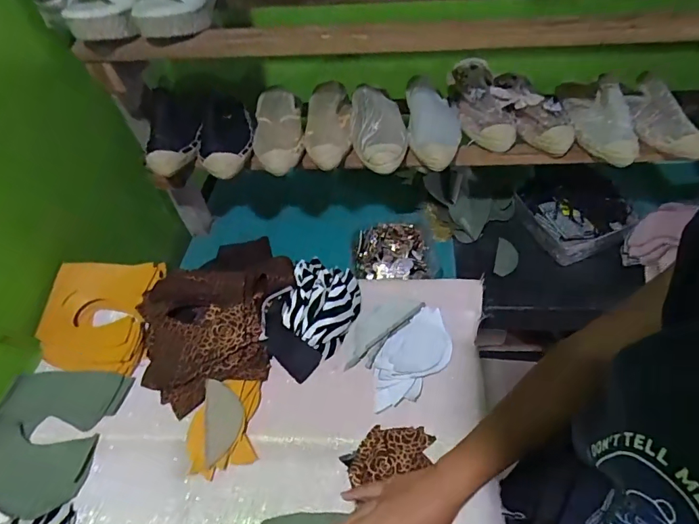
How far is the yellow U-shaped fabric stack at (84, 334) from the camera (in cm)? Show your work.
Edge pixels: (43, 359), (165, 264)
True size ≈ 22.0 cm
Apparent size = √((165 - 43)² + (359 - 264)²) = 155 px
Focal length ≈ 440 px
Distance = focal length × true size / apparent size = 440 × 22.0 / 155 = 62.5 cm
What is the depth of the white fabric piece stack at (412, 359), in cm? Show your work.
Edge pixels: (446, 328), (374, 408)
True size ≈ 14.4 cm
Apparent size = √((446 - 374)² + (408 - 328)²) = 108 px
Distance = focal length × true size / apparent size = 440 × 14.4 / 108 = 58.7 cm
